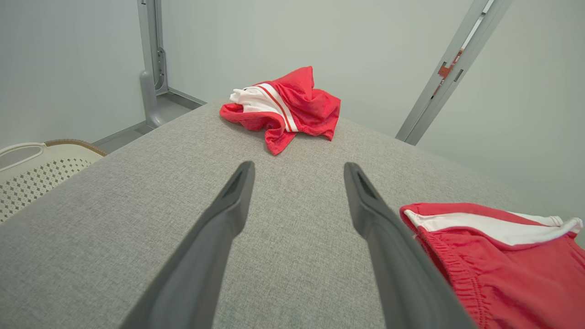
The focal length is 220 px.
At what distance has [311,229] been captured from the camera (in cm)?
22.1

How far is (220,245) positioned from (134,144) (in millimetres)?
282

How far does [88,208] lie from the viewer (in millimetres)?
195

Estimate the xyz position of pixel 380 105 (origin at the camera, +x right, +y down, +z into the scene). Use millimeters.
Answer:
(285, -165, 719)

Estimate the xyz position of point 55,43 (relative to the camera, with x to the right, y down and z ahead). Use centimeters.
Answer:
(-49.9, -23.9, 44.0)

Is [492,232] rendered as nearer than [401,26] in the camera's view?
Yes

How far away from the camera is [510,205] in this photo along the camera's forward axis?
340 millimetres

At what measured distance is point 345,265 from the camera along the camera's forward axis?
0.20 metres

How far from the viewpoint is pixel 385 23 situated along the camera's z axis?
0.61 m

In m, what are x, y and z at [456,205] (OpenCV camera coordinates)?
(0.189, 0.056, 0.252)

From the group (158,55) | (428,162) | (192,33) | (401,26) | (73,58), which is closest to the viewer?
(428,162)

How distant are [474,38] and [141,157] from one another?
2.558 feet

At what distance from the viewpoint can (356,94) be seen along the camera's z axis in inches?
28.69

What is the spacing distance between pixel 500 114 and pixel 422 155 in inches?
16.81

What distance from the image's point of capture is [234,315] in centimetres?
15.9

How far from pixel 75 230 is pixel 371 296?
0.832ft

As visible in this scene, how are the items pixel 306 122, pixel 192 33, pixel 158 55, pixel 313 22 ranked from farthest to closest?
pixel 158 55 > pixel 192 33 > pixel 313 22 > pixel 306 122

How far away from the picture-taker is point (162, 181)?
232mm

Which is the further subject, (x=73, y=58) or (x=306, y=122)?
(x=73, y=58)

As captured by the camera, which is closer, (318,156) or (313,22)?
(318,156)

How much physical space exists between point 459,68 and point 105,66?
3.092 ft

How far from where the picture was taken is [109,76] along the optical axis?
57.7cm

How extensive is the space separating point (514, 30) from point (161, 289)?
0.82 metres
